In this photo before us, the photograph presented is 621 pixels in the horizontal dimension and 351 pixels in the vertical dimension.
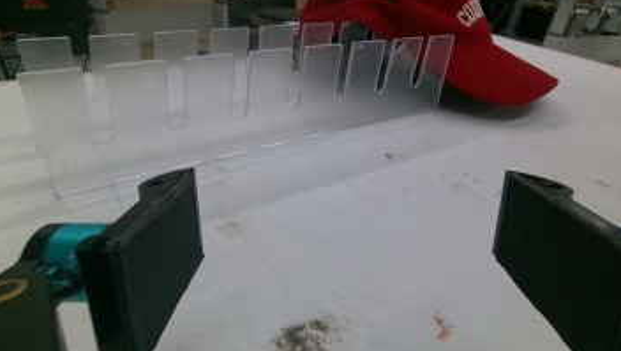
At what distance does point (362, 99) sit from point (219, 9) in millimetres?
1982

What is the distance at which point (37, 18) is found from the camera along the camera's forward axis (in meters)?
2.208

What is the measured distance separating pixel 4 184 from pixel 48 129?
5.8 centimetres

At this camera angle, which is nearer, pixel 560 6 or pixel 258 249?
pixel 258 249

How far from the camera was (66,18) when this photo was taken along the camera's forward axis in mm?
2239

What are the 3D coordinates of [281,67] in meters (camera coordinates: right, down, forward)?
(-0.019, -0.069, 0.245)

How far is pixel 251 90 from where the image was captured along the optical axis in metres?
0.242

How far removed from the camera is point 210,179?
240mm

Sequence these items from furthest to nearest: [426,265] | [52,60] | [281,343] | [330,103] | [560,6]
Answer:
[560,6], [330,103], [52,60], [426,265], [281,343]

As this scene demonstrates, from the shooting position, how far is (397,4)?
347 mm

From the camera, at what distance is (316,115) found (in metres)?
0.281

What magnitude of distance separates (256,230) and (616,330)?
15.7 cm

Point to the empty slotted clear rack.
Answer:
(228, 85)

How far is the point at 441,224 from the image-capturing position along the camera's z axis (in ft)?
0.711

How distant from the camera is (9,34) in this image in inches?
86.98

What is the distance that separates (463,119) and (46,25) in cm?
268.1

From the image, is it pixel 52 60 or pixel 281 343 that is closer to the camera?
pixel 281 343

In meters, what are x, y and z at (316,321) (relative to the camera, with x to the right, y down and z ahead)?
(0.002, 0.059, 0.153)
